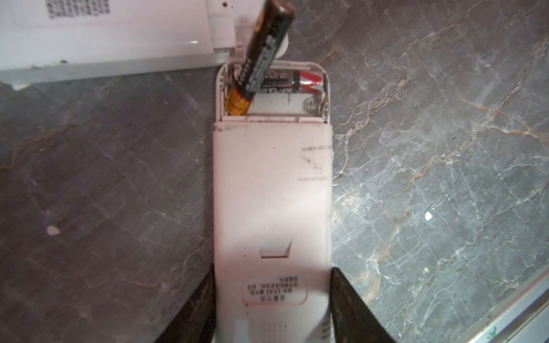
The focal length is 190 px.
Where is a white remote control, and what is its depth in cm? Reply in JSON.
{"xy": [272, 183], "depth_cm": 8.4}
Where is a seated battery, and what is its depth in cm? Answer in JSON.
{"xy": [294, 81], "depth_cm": 9.0}
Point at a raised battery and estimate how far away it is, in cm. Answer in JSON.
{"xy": [261, 56], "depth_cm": 7.1}
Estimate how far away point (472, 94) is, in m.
0.121
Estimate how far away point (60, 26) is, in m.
0.072
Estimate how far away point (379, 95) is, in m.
0.111
